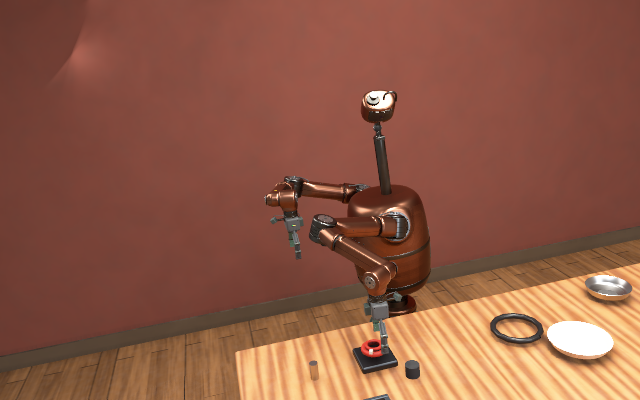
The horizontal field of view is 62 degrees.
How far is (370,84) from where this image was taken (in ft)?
12.341

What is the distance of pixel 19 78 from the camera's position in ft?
10.654

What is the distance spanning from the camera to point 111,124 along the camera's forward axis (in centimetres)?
344.6

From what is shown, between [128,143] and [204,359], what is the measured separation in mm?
1552

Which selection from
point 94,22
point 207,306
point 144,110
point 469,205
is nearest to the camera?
point 94,22

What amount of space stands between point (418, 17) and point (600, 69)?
5.224 feet

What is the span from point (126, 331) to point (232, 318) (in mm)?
767

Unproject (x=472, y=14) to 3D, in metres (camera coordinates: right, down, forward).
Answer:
(1.087, -1.323, 3.781)

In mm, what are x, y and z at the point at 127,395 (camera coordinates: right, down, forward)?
(-1221, 1240, 3365)

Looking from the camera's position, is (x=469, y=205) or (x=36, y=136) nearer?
(x=36, y=136)

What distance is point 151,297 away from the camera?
3.856 meters

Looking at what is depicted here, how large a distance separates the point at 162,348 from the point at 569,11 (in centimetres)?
388.6

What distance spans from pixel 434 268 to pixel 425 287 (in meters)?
0.173

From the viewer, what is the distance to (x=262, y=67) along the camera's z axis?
3.558m

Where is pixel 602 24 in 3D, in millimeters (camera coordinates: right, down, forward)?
(2151, -1336, 4037)

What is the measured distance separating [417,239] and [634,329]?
924mm

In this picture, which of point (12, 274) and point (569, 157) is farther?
point (569, 157)

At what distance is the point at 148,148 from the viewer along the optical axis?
3.543m

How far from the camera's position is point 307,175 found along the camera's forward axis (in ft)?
12.645

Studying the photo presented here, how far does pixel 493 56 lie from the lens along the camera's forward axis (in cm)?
391.2

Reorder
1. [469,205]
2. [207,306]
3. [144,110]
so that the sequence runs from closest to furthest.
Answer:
[144,110] < [207,306] < [469,205]

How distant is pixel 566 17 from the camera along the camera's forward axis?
395.3 centimetres
